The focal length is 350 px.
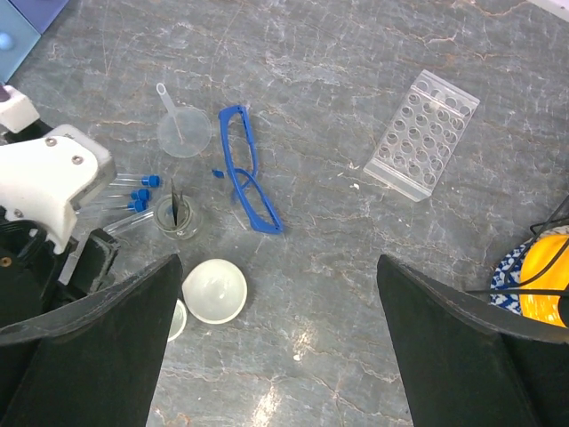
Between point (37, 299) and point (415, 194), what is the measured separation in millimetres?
356

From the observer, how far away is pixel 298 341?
375 millimetres

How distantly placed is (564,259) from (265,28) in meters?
0.41

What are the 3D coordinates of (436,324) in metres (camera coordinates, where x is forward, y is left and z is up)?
(0.093, -0.041, -0.029)

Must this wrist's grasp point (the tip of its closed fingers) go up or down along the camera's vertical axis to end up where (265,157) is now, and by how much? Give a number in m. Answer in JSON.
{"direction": "up", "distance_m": 0.087}

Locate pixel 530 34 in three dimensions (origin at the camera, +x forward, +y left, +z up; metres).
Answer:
(0.456, -0.328, 0.238)

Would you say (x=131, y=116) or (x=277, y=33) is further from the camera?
(x=277, y=33)

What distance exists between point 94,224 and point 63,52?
22.0cm

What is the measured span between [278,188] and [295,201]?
2.5 cm

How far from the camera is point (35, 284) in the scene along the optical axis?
0.16m

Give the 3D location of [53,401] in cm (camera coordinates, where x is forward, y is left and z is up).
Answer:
(6.7, 4.5, -3.7)

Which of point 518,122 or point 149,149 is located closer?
point 149,149

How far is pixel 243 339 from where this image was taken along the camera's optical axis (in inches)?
14.69

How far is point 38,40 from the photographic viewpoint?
42.2cm

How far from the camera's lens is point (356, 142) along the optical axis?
1.372 feet

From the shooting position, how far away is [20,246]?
8.64 inches

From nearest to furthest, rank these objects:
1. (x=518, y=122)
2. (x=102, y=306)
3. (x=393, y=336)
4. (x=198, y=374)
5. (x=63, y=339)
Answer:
(x=63, y=339) < (x=102, y=306) < (x=393, y=336) < (x=198, y=374) < (x=518, y=122)

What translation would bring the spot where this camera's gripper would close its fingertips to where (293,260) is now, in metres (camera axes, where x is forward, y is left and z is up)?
(0.241, -0.014, -0.031)

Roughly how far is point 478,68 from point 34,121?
0.48 meters

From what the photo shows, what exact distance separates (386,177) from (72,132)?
30.6cm

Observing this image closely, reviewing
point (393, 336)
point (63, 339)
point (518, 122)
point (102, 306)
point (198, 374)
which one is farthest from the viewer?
point (518, 122)

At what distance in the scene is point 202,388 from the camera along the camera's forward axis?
0.36 m

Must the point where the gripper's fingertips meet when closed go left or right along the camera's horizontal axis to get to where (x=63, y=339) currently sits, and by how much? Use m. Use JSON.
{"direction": "left", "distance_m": 0.043}

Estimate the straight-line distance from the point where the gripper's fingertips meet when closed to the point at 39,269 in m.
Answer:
0.18

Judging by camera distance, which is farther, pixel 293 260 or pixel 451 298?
pixel 293 260

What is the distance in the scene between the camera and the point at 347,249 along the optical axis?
0.40 meters

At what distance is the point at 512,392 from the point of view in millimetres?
63
